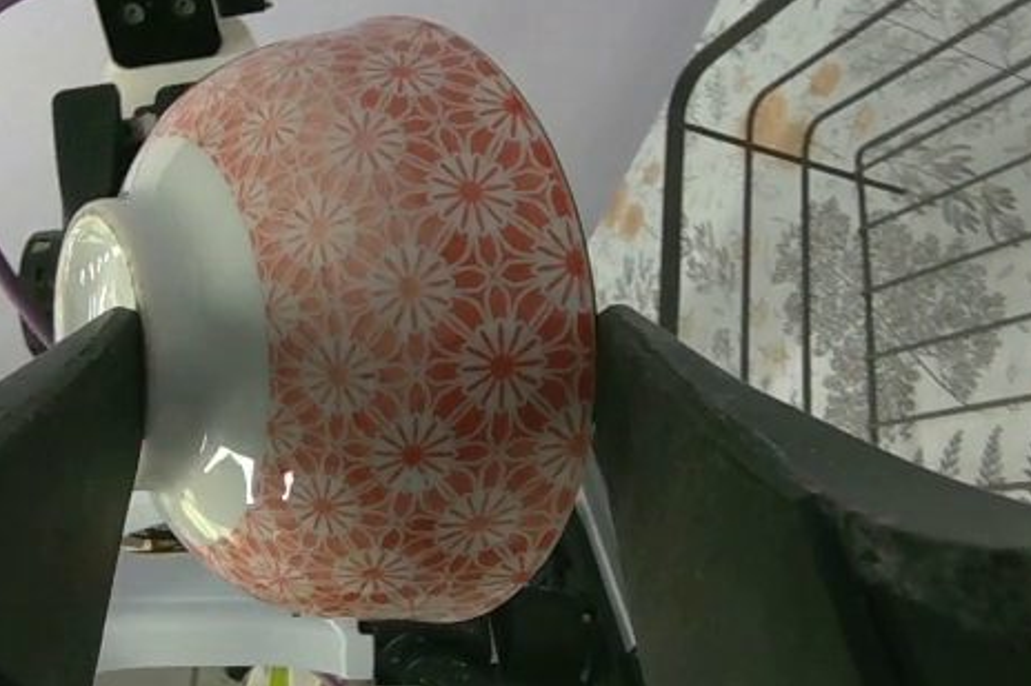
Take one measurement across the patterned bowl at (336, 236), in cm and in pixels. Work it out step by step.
True span ≈ 9.2 cm
Edges: (216, 74), (499, 602)
Span in pixels = √((499 - 216)² + (602 - 74)²) = 599 px
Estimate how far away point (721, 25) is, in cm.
65.2
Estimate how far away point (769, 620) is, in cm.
7.5
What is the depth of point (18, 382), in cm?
10.7
